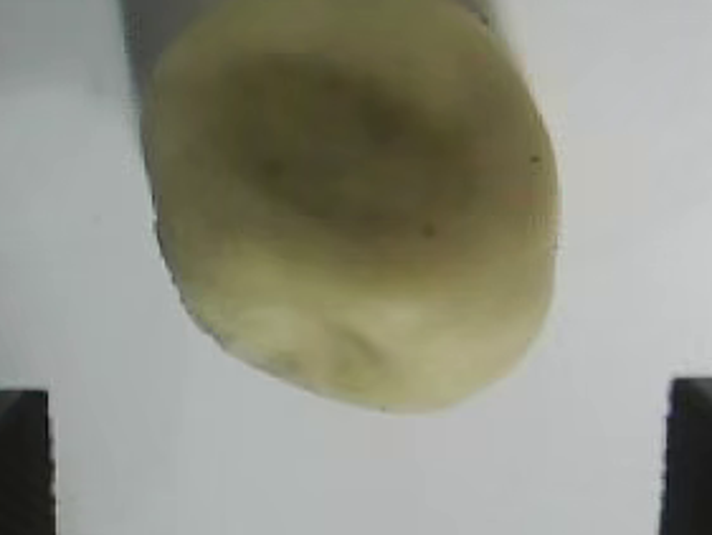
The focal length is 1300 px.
Q: In this photo, does the surface at 307,429 lie less than 0.14 m from the point the shot was taken from? Write 1 for yes and 0 for no.
A: 0
Q: How far off is the surface at 193,117 from whoever took this picture?
A: 0.160 m
Q: depth from camera for the surface at 191,125
A: 0.160 m
